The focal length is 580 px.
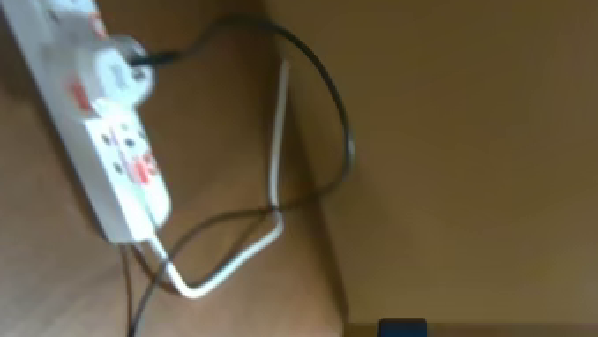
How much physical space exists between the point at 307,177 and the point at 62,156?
1.480 feet

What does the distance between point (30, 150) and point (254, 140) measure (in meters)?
0.325

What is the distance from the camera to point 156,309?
1.681 feet

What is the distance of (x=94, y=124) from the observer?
17.27 inches

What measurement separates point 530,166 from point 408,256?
238 millimetres

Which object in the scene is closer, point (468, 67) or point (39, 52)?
point (39, 52)

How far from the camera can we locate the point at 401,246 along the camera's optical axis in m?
0.861

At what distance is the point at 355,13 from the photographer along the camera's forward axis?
2.453ft

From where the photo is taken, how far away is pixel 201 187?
602 millimetres

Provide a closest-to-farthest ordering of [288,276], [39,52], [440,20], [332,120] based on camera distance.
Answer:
[39,52]
[440,20]
[288,276]
[332,120]

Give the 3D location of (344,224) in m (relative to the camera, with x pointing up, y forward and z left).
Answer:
(-0.088, 0.885, -0.073)

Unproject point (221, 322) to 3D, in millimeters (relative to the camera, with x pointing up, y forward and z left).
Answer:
(-159, 601, 78)

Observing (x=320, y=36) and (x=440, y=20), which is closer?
(x=440, y=20)

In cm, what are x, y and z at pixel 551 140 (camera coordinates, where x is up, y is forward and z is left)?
(3.8, 70.4, -32.6)

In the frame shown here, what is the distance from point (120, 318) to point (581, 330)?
2.169 ft

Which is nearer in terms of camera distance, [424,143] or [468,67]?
[468,67]

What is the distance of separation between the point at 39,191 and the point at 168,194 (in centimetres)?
14.0

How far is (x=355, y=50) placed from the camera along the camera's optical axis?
0.766m

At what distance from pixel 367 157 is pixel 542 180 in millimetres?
246

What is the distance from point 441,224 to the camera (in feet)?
2.685

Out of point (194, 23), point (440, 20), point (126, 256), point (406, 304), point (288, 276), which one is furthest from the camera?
point (406, 304)

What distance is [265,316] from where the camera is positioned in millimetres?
689

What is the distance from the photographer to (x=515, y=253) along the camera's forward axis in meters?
0.790
